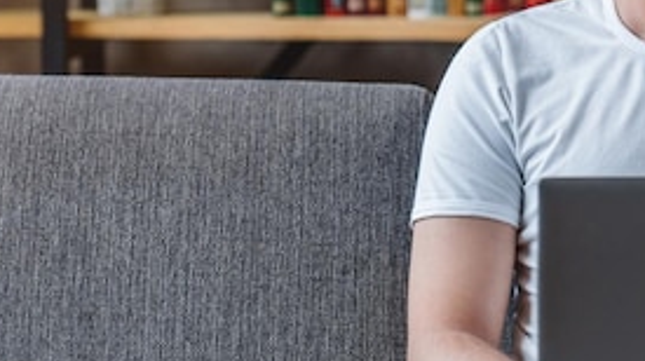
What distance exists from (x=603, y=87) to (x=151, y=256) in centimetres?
49

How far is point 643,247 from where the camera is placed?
1.27 metres

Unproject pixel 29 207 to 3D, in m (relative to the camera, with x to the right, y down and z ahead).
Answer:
(-0.30, 0.03, 1.84)

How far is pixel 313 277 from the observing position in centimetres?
180

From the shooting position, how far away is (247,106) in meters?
1.86

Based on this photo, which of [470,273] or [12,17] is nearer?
[470,273]

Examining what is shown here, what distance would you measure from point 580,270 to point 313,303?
559mm

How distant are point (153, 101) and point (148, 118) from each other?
0.08 ft

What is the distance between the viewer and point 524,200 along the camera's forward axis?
1664 mm

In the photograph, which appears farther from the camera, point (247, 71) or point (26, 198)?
point (247, 71)

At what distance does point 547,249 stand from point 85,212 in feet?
2.26

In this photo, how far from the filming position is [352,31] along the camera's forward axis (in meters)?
2.99

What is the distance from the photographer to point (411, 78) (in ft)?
11.3

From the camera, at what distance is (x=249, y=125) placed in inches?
72.7

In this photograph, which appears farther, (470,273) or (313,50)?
(313,50)

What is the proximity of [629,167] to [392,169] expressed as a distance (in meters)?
0.29

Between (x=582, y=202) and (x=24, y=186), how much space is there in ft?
2.48

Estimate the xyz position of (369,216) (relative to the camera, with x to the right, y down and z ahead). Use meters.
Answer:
(0.05, 0.04, 1.80)

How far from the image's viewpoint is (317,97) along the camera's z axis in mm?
1861

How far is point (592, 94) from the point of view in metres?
1.64

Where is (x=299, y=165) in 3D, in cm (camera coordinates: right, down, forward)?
(-2, -2, 182)
